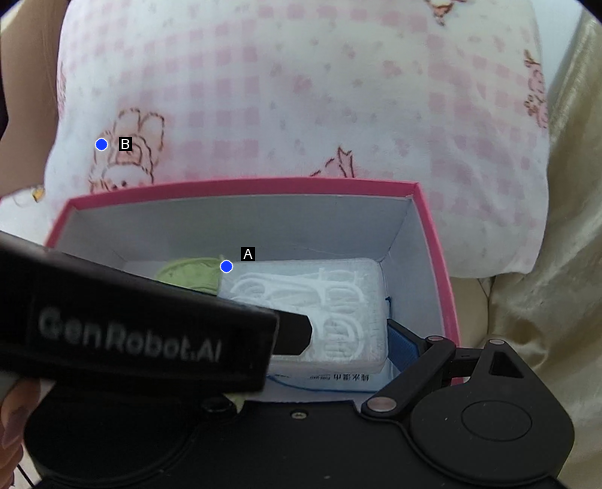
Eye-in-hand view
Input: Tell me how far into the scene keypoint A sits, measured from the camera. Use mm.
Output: That's 149 millimeters.
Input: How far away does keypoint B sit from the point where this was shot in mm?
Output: Maybe 219 millimeters.
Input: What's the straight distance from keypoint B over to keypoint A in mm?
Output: Looks like 219 millimeters.
